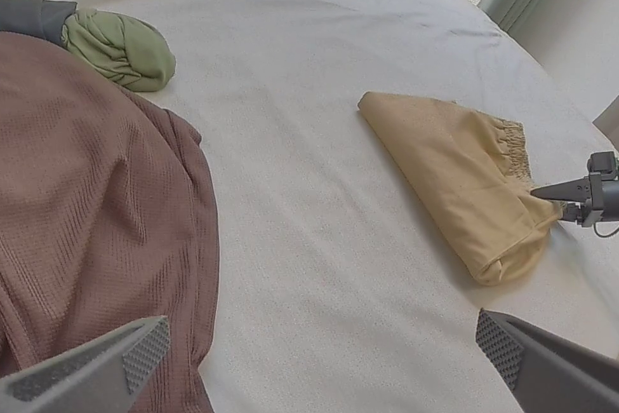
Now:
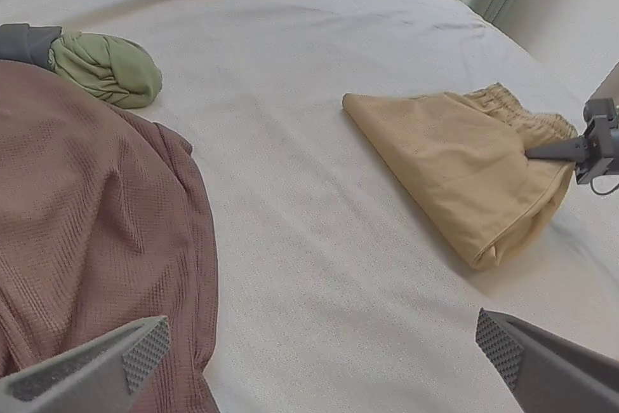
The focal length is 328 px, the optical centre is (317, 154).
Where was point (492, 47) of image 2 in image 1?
[506, 58]
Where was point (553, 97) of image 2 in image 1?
[562, 115]
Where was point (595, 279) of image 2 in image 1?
[588, 302]
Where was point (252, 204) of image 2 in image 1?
[258, 200]
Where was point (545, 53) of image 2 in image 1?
[558, 66]
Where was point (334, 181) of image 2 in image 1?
[341, 183]
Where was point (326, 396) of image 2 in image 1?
[317, 399]
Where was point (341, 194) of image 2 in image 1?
[347, 197]
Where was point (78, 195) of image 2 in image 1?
[84, 180]
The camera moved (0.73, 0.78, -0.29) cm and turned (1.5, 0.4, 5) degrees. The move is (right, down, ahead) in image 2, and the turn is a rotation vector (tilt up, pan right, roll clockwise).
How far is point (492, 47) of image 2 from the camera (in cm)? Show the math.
In image 1: (506, 58)
Lens distortion: too large to triangulate
Estimated depth ≈ 95.7 cm
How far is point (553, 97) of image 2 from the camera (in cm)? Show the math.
In image 1: (562, 115)
Lens distortion: too large to triangulate
Estimated depth ≈ 83.2 cm
